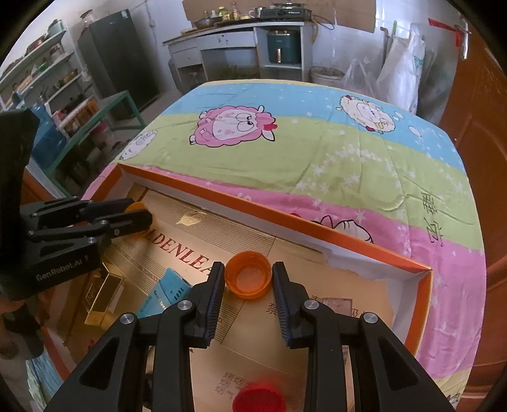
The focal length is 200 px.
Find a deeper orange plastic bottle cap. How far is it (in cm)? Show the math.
Location: (249, 269)
Opposite edges: (248, 250), (248, 298)
Size in pixels = 298 - 250 = 48 px
Physical size ≈ 3.0 cm
Distance = focal length · physical size / size in pixels = 200 · 3.0 / 48 = 12.5 cm
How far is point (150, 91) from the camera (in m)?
1.95
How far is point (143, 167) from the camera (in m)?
0.22
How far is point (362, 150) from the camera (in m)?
0.18
